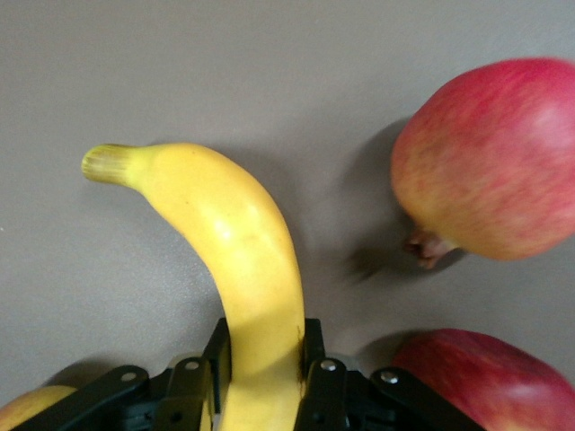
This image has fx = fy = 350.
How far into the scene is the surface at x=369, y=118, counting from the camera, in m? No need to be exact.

0.18 meters, roughly.

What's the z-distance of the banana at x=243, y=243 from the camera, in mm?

Somewhere near 141 millimeters.

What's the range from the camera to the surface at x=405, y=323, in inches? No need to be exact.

It's about 7 inches away.

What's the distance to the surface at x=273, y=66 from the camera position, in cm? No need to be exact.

Its depth is about 18 centimeters.

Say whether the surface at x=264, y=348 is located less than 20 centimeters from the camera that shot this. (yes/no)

yes

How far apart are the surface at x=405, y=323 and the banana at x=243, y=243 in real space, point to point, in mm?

Around 97 millimeters, point to point.

